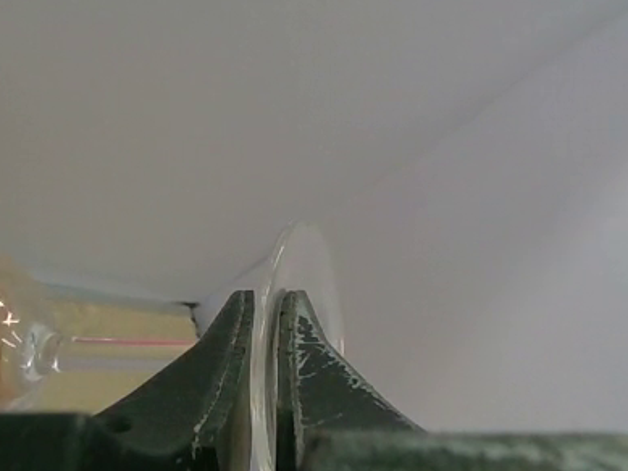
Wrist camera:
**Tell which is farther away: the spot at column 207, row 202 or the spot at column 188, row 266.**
The spot at column 188, row 266

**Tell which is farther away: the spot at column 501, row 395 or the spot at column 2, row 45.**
The spot at column 501, row 395

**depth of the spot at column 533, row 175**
33.2 in

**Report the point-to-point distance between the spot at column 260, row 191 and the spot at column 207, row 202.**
3.0 in

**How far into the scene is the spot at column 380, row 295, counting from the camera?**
36.6 in

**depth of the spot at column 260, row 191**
33.9 in

